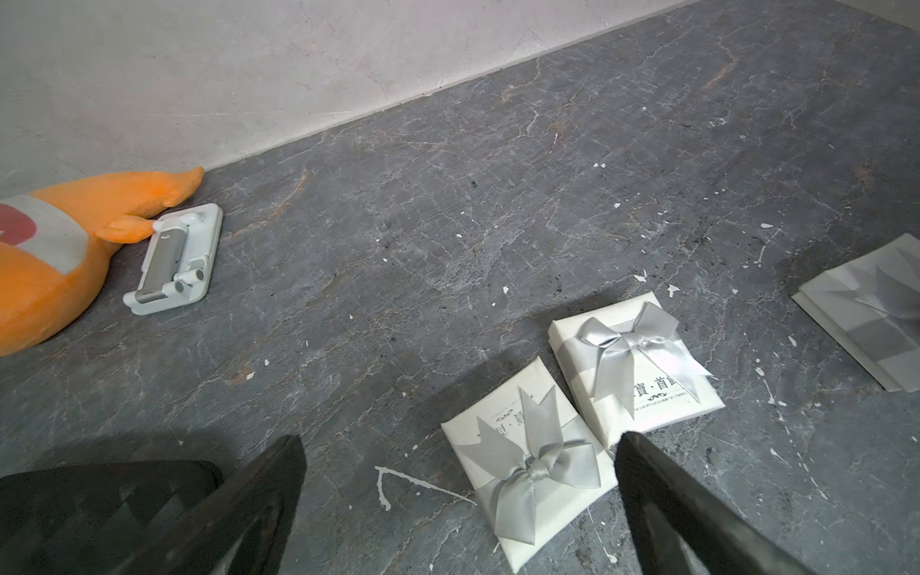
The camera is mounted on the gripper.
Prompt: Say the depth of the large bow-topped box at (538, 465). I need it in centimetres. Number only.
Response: 17.3

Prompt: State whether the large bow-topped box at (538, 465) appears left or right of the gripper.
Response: right

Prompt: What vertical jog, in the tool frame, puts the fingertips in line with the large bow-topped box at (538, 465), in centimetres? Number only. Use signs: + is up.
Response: -7.6

